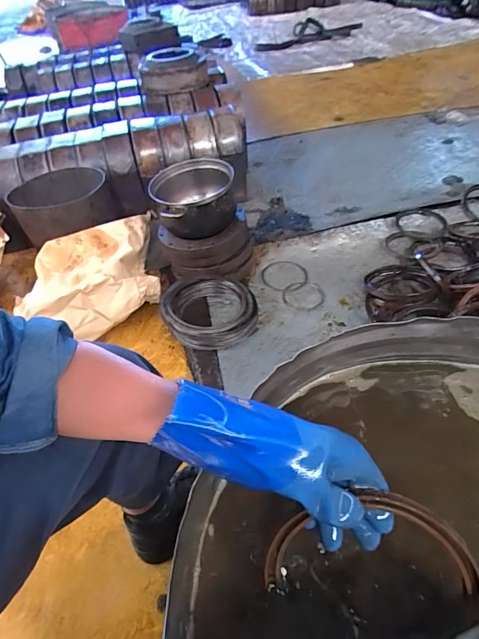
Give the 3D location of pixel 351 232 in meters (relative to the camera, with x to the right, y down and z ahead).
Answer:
(0.340, -0.263, 1.234)

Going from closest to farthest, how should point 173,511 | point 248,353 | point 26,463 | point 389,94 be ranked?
point 26,463 → point 173,511 → point 248,353 → point 389,94

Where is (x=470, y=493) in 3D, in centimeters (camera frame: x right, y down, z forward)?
(25.7, 19.3, 45.1)

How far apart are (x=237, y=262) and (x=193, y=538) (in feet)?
2.464

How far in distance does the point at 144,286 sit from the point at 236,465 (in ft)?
2.471

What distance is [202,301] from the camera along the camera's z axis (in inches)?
42.13

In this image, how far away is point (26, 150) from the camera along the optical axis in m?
1.393

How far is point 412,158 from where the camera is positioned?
1.720 meters

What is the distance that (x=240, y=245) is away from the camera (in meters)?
1.064

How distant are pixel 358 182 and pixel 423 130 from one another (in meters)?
0.615

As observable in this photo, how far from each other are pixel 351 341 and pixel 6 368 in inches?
15.48

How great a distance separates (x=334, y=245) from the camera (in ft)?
3.951

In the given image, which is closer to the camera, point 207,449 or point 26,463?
point 207,449

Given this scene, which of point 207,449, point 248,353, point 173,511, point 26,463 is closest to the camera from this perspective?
point 207,449

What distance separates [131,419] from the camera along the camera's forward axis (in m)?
0.346

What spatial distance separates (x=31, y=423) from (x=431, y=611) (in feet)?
1.289

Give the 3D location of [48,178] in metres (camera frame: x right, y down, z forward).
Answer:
(-0.578, -0.425, 1.226)

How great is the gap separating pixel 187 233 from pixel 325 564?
0.811 m

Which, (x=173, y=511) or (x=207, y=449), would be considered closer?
(x=207, y=449)

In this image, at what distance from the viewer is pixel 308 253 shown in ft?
3.875

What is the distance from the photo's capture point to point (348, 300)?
1071 millimetres

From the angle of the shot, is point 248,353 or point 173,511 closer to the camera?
point 173,511

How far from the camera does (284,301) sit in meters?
1.070
